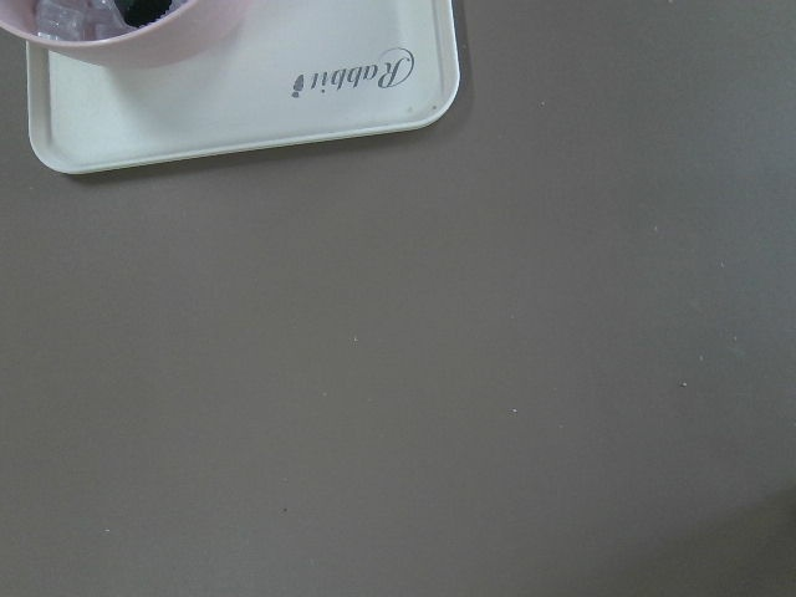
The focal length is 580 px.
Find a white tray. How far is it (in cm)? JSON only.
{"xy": [249, 101], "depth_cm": 40.5}
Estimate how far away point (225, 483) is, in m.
0.39
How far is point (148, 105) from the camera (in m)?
0.41
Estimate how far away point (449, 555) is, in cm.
37.0
